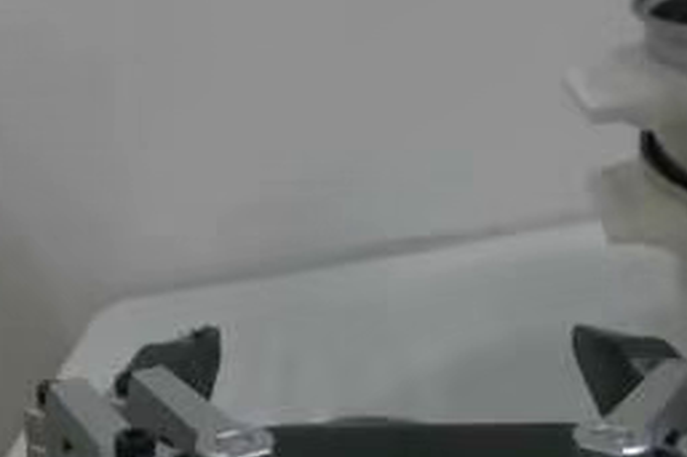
Looking through the camera, the handle at (626,89) is about 37.1 centimetres away.
Edge to edge, the handle at (626,89) spans 4.6 centimetres.
